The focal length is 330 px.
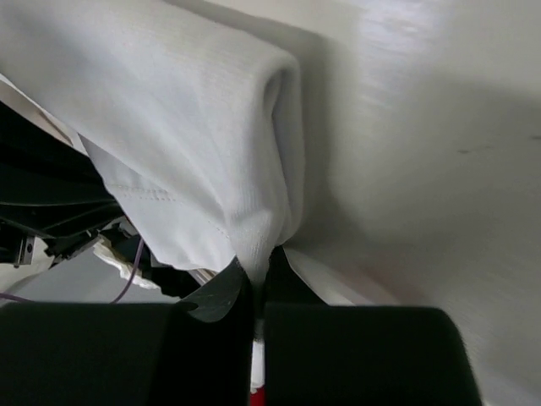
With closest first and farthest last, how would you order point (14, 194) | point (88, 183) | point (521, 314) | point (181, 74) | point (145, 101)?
point (521, 314)
point (181, 74)
point (145, 101)
point (14, 194)
point (88, 183)

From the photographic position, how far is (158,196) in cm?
17.1

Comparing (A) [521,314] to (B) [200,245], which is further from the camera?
(B) [200,245]

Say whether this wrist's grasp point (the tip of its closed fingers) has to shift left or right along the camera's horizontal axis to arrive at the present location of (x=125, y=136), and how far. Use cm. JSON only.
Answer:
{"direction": "left", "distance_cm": 5.7}

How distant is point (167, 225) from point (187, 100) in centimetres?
10.2

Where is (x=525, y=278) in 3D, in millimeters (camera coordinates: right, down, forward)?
(47, 15, 63)

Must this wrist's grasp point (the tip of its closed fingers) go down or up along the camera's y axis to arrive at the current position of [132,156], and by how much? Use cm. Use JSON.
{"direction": "up", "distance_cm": 3.8}

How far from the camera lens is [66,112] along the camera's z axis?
13.8 centimetres

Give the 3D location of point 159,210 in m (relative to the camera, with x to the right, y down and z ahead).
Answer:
(-0.064, 0.005, 0.178)

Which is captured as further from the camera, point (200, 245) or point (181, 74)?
point (200, 245)

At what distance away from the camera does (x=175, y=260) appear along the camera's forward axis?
0.202 metres

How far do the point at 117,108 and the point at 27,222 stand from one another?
116 mm

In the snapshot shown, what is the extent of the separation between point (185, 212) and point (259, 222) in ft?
0.237

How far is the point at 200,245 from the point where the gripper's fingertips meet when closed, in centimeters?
4.7

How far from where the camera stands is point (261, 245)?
4.35 inches

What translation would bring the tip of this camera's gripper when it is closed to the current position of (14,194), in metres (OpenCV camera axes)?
(-0.124, -0.022, 0.013)

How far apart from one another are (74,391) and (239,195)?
0.258 feet

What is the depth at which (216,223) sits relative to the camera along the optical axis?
14.3 centimetres

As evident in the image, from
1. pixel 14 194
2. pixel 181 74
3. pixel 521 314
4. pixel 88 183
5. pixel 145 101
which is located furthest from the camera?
pixel 88 183

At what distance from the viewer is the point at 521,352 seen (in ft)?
0.251

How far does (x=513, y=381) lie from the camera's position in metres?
0.086

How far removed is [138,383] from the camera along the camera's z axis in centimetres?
2.9

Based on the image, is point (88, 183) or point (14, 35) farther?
point (88, 183)

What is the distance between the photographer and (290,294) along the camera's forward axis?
0.276ft

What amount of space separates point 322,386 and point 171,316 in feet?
0.055

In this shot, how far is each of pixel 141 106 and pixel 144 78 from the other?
18mm

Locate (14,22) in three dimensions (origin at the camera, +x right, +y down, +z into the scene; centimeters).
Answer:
(-9.9, -6.7, 12.4)
